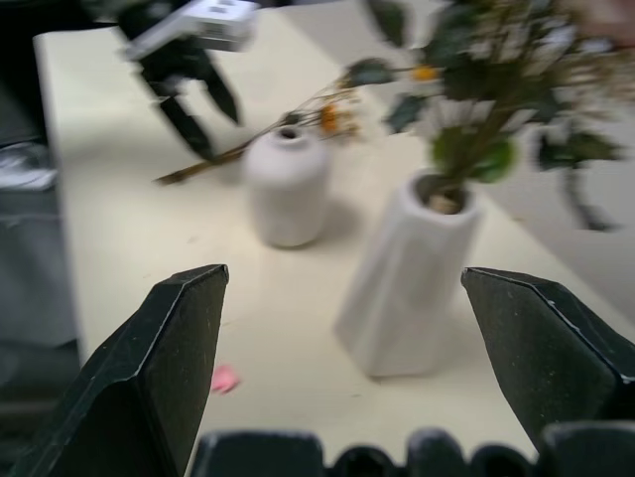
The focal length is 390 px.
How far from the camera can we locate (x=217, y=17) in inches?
11.61

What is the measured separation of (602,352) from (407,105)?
5.85 inches

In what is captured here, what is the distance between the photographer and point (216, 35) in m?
0.308

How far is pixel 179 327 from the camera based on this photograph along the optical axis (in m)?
0.069

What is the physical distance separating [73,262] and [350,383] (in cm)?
24.4

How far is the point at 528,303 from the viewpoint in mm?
76

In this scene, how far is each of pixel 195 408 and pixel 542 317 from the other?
0.223 feet

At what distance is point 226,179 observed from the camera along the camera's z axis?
0.407m

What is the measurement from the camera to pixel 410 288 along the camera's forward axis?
0.219 m

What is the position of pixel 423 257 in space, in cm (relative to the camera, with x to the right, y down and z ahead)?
(5.8, 1.0, 20.4)

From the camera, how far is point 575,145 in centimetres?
16.6

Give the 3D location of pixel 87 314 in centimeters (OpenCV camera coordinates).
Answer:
(-16.9, 5.7, 29.3)

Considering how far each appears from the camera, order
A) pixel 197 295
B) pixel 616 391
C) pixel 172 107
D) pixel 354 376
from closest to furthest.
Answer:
pixel 616 391 → pixel 197 295 → pixel 354 376 → pixel 172 107

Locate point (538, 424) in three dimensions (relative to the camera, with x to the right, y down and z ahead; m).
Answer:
(0.043, 0.035, 0.073)

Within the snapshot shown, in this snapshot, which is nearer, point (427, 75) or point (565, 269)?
point (427, 75)

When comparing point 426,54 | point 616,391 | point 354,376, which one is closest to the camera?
point 616,391

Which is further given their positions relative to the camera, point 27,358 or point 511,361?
point 27,358

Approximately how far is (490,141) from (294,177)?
0.154 meters

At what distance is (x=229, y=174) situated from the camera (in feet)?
1.352

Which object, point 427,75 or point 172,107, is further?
point 172,107

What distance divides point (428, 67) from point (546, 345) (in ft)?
0.461

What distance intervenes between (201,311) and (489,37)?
14.8cm

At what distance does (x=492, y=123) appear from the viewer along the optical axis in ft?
0.563
